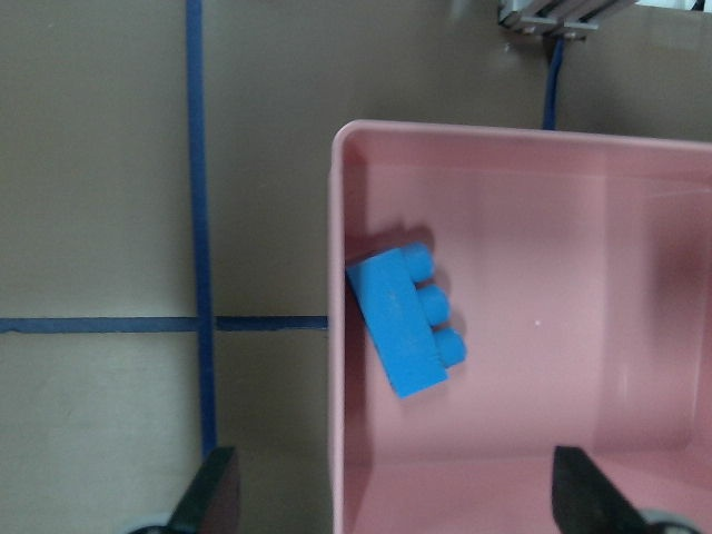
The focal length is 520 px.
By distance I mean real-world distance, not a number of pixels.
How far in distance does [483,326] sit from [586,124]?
0.532ft

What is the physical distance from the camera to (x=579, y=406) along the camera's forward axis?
408 mm

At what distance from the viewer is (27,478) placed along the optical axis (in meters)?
0.356

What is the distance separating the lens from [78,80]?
0.311m

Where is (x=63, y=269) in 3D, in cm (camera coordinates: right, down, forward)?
(-19.2, 0.3, 33.1)

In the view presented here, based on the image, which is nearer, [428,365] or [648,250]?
[428,365]

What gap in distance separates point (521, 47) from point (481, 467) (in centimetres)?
30.2

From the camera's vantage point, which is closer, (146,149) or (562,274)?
(146,149)

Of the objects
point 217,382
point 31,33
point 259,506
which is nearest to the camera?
point 31,33

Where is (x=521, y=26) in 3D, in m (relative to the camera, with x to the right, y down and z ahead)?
(0.103, -0.158, 0.342)

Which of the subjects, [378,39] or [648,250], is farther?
[648,250]

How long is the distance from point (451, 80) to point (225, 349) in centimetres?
23.8

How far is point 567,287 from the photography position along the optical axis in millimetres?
387

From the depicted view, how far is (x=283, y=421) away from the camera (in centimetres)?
37.6

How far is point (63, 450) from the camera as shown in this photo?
356mm

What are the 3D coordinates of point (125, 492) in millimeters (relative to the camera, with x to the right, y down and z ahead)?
(-171, 161, 369)

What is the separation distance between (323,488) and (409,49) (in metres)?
0.320

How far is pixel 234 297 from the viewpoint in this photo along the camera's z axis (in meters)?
0.352

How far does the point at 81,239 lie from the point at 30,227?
30 mm

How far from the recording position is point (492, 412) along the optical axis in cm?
39.7

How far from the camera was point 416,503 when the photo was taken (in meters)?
0.338

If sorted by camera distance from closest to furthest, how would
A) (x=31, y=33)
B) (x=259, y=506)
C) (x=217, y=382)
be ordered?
(x=31, y=33), (x=217, y=382), (x=259, y=506)

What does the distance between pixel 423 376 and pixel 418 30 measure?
0.225m
